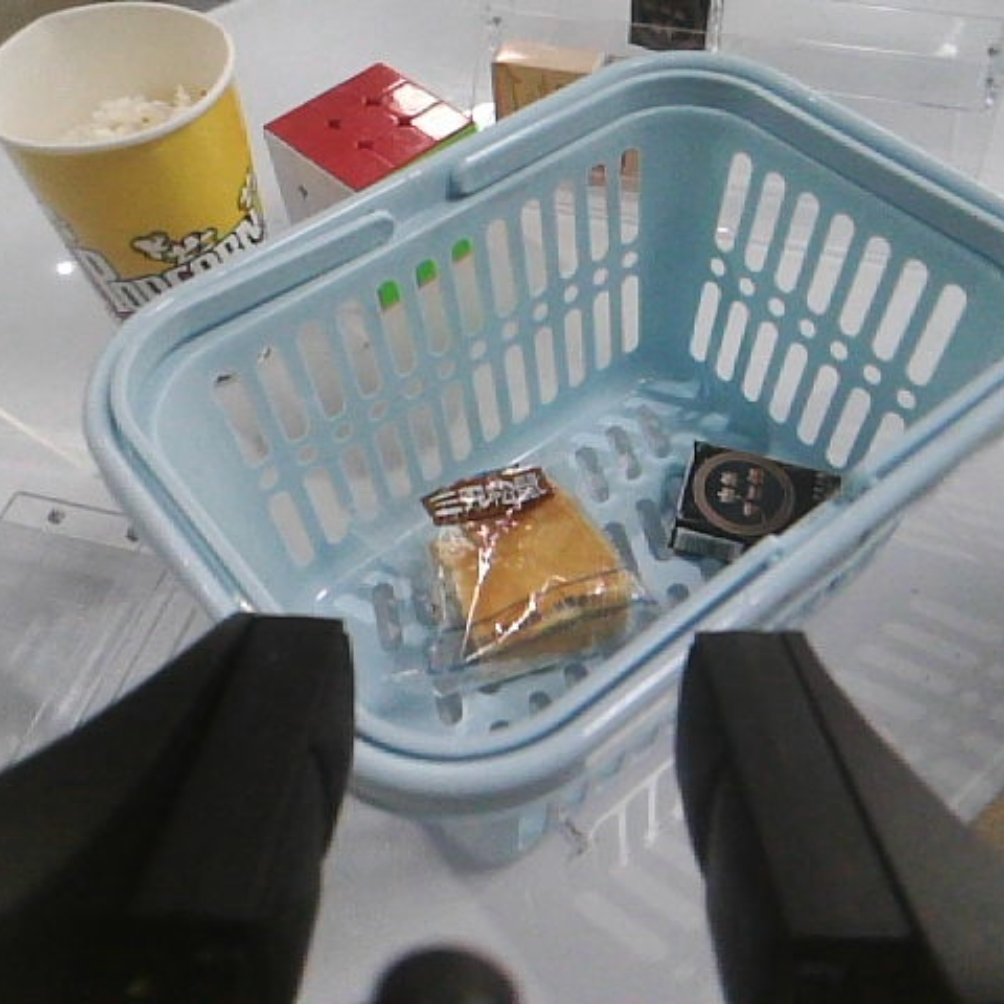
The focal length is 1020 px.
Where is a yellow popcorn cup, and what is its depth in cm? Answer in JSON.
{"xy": [151, 203], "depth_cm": 47.9}
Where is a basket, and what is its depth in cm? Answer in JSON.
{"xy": [680, 252], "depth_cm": 51.2}
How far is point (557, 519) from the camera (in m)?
0.46
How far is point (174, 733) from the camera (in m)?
0.09
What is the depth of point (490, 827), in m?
0.38
